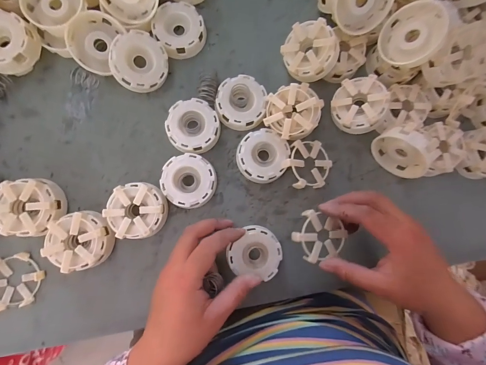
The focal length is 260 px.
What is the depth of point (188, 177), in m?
0.307
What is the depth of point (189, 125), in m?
0.313
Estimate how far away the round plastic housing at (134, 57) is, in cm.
31.2
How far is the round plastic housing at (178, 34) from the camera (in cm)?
33.2
